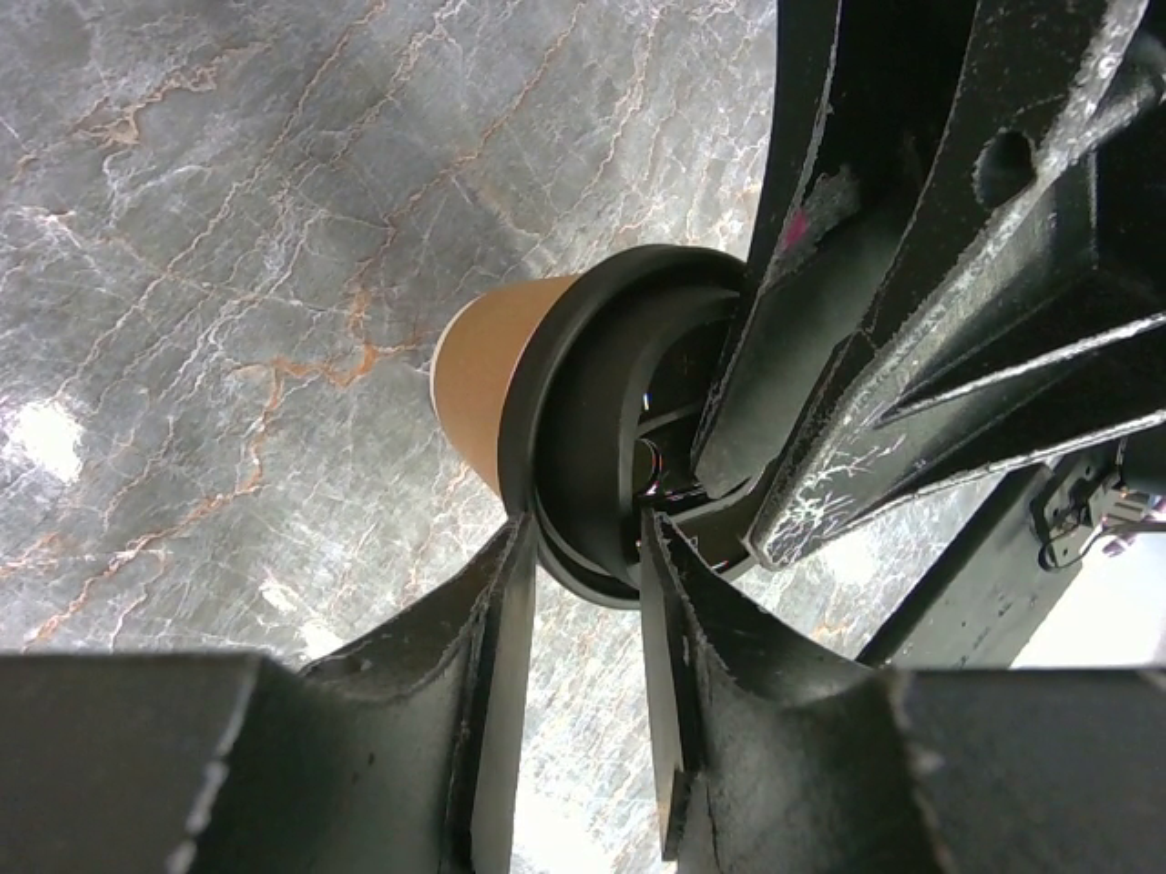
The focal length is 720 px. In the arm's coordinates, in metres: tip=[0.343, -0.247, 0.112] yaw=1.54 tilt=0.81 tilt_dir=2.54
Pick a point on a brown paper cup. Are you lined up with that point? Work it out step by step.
Brown paper cup: at (483, 341)
Where the gripper would land if it went straight down: (585, 528)
Offset right in the picture ~ -0.004 m
Offset up in the picture ~ 0.036 m
Picture right, in the arm's axes = (cos(yaw), sin(yaw)) = (cos(1.54), sin(1.54)) = (0.031, 1.000)
Picture up, in the arm's axes = (-sin(yaw), cos(yaw)) = (-1.000, 0.031)
Move = offset right * picture right + offset up * picture up = -0.004 * (0.031, 1.000) + 0.036 * (-1.000, 0.031) = (-0.036, -0.003) m
Target = tip + move = (0.343, -0.247) + (-0.036, -0.003) = (0.307, -0.250) m
Length of the move = sqrt((-0.036)**2 + (-0.003)**2) = 0.036 m
Lined up (within 0.02 m)? 0.036 >= 0.02, so no
